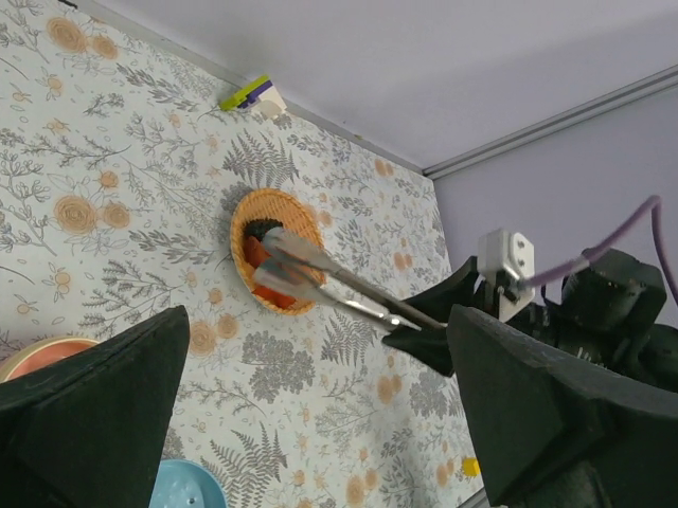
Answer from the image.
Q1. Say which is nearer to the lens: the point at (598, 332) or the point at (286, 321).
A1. the point at (598, 332)

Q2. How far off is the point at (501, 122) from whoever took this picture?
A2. It's roughly 38.8 inches from the lens.

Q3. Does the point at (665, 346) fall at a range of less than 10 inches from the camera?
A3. No.

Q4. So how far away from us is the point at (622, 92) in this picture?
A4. Depth: 36.3 inches.

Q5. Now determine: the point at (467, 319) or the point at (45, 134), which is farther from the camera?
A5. The point at (45, 134) sits farther back.

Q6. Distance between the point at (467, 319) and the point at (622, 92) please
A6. roughly 39.9 inches

